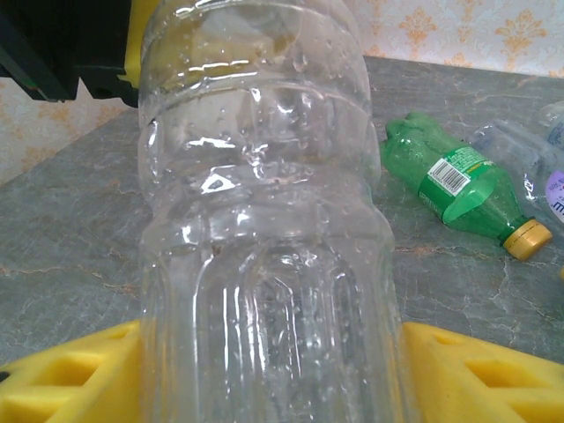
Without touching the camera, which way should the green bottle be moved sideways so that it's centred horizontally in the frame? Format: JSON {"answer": "left"}
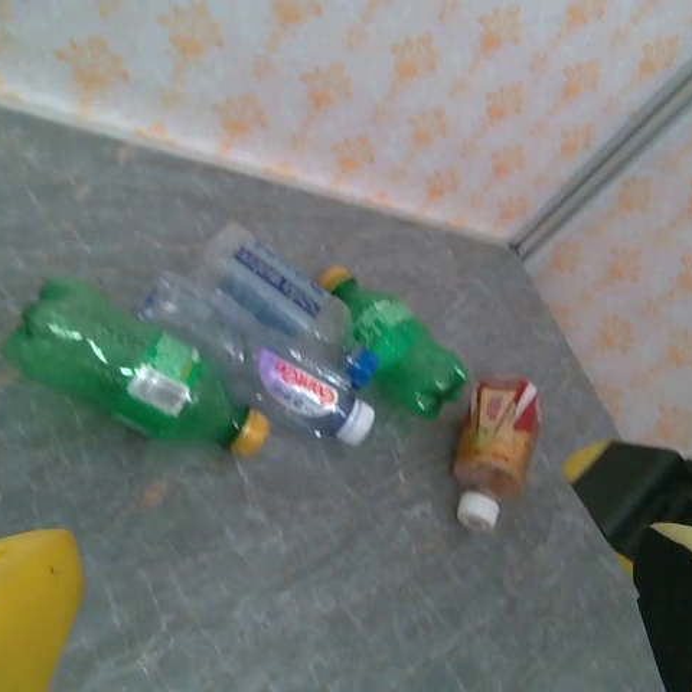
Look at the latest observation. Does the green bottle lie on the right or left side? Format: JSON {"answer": "left"}
